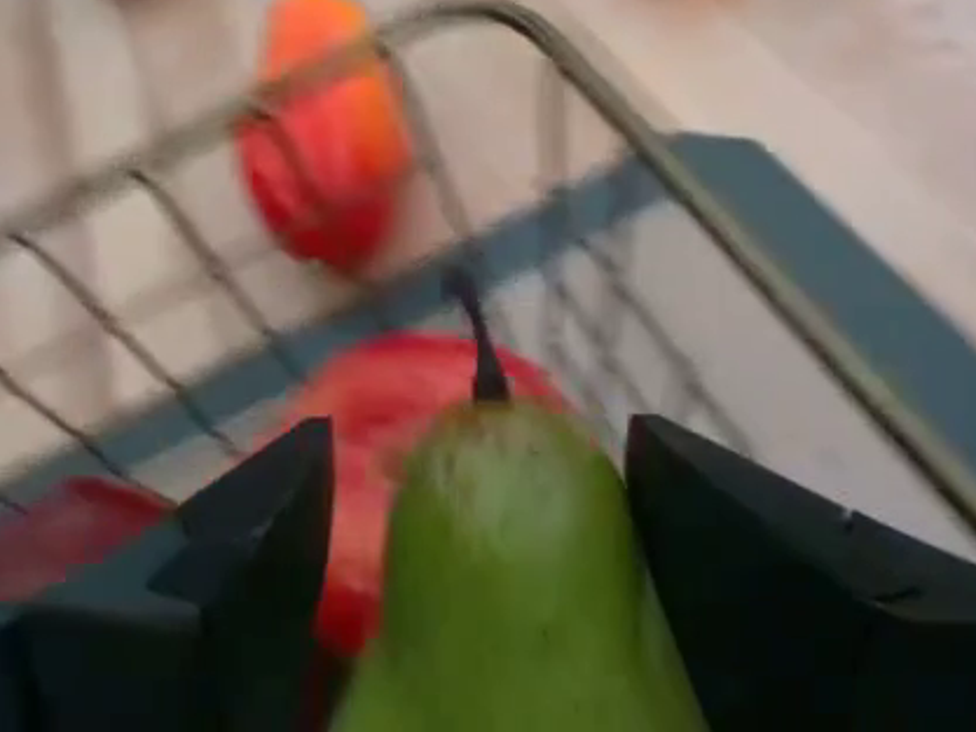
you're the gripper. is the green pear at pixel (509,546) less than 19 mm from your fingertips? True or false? false
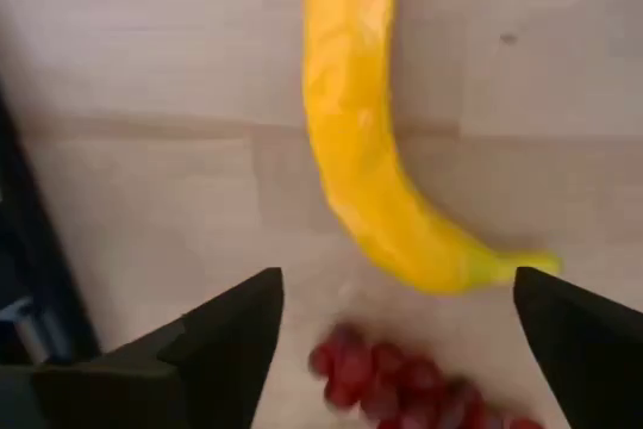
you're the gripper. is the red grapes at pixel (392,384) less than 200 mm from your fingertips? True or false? true
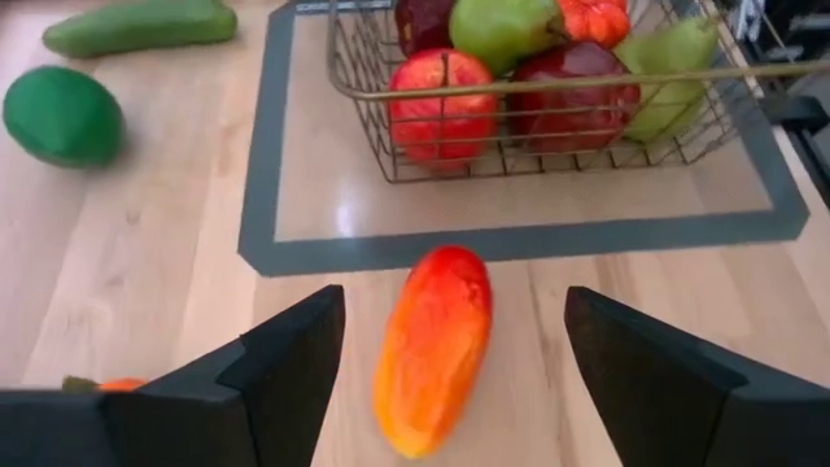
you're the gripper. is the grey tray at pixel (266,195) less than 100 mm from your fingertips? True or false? false
